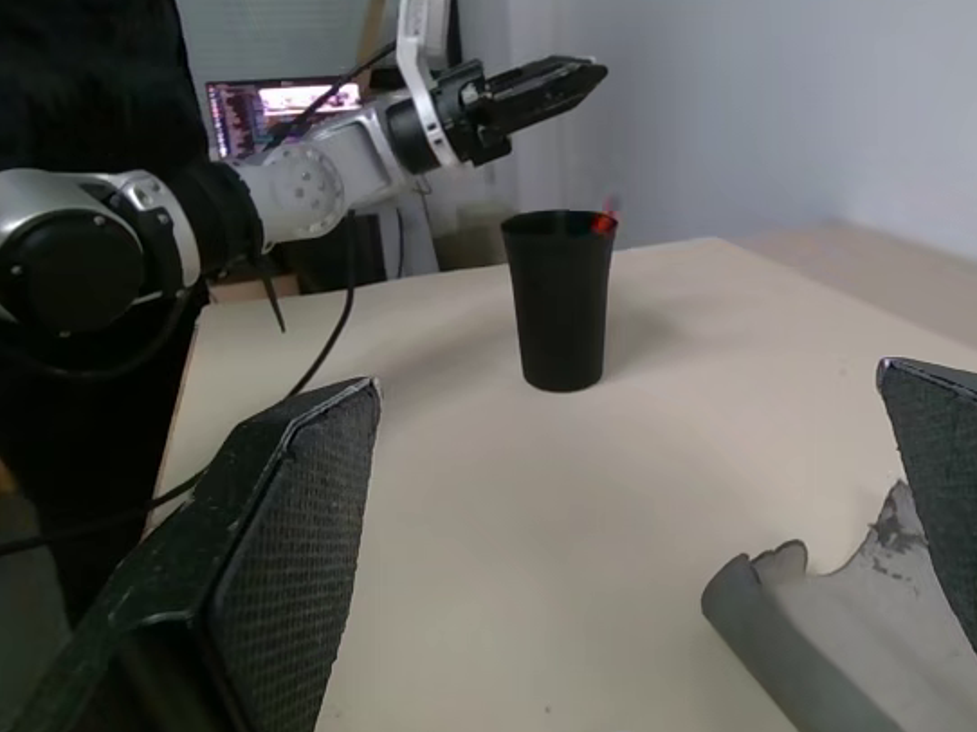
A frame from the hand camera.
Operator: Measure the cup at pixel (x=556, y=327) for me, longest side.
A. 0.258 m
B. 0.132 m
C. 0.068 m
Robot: B
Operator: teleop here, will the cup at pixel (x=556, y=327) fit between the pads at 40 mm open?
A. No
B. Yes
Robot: A
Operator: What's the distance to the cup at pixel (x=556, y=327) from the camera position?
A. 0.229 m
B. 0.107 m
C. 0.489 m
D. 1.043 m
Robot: C
